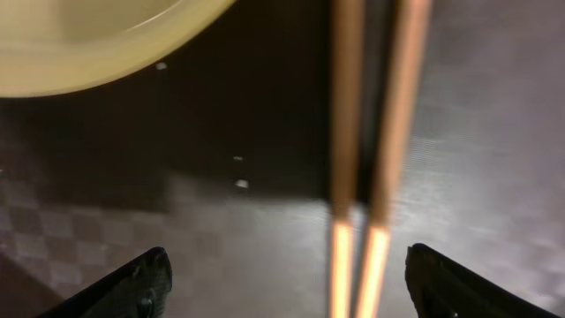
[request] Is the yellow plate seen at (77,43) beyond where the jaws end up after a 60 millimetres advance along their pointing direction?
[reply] No.
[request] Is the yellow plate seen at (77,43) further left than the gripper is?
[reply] Yes.
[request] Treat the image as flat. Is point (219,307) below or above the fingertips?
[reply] Below.
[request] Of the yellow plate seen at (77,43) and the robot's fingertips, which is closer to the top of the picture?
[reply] The yellow plate seen at (77,43).
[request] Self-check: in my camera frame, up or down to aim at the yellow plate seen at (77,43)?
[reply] Up.
